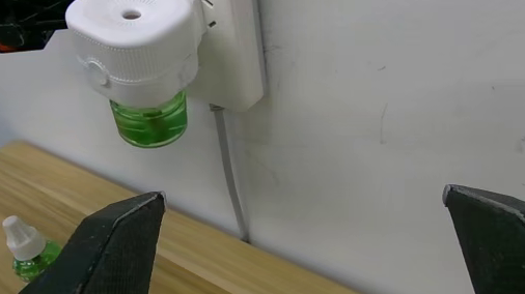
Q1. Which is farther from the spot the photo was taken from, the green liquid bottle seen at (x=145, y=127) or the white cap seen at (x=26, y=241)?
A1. Probably the white cap.

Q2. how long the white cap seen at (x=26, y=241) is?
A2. Best guess, 4.2 cm.

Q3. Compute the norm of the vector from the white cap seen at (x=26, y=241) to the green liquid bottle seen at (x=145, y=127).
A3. Approximately 21.9 cm.

